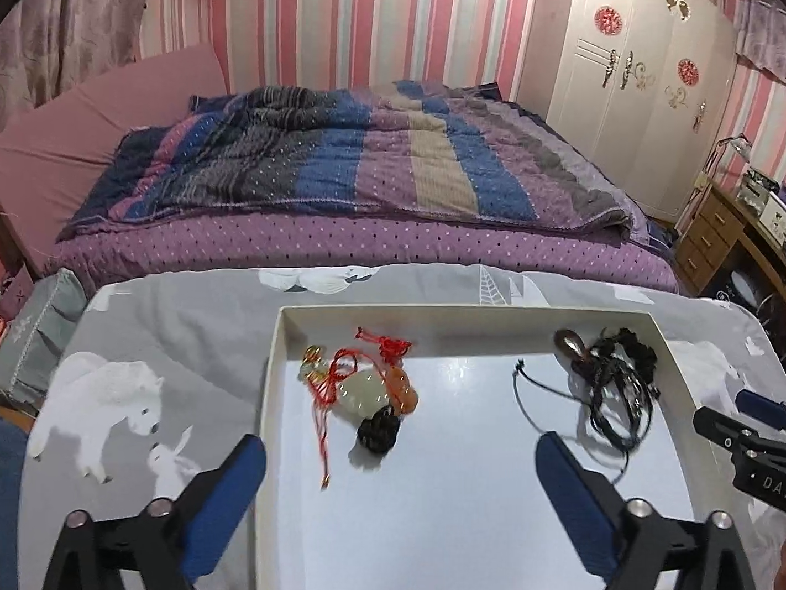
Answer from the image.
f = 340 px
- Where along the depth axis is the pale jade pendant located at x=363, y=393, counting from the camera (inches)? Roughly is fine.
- Looks like 9 inches.
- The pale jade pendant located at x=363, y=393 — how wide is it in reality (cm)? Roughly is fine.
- 3 centimetres wide.
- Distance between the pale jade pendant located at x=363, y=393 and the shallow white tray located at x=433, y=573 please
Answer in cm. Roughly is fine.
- Roughly 12 centimetres in a straight line.
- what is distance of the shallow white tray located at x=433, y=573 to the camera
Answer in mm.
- The depth is 162 millimetres.
